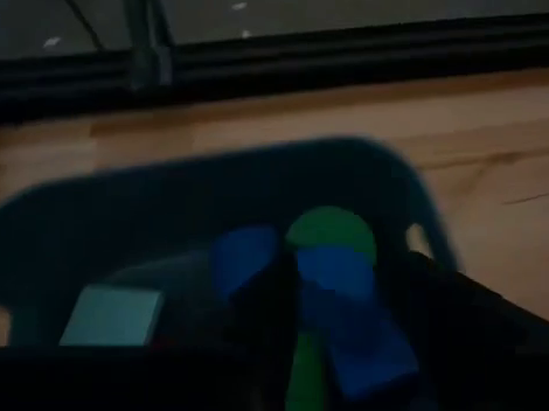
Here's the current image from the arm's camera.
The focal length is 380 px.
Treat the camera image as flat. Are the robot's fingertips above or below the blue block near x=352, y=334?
Above.
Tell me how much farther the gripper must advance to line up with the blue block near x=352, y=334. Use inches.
0.5 inches forward.
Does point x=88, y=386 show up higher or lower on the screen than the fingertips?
Lower.
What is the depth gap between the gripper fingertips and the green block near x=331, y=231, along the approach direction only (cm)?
About 4.2 centimetres.
